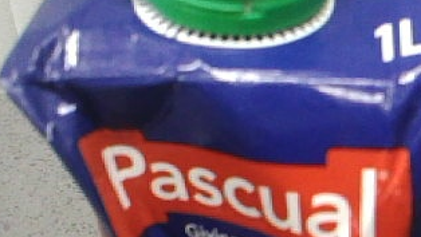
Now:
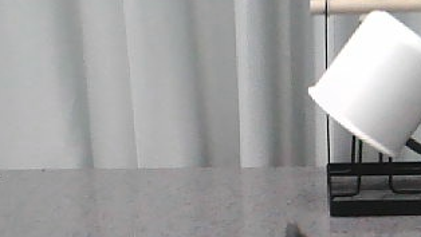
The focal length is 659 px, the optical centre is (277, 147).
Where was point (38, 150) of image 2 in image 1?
out of view
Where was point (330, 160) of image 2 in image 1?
hidden
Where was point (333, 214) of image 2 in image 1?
hidden
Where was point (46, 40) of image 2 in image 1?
out of view
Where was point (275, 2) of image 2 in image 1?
out of view
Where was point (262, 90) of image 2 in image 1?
out of view
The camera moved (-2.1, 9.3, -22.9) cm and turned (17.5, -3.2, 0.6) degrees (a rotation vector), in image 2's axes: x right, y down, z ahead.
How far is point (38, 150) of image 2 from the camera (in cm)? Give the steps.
In image 1: out of view, so can't triangulate
Estimated depth ≈ 75.8 cm
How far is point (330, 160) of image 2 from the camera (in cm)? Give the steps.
In image 1: hidden, so can't triangulate
Estimated depth ≈ 72.3 cm
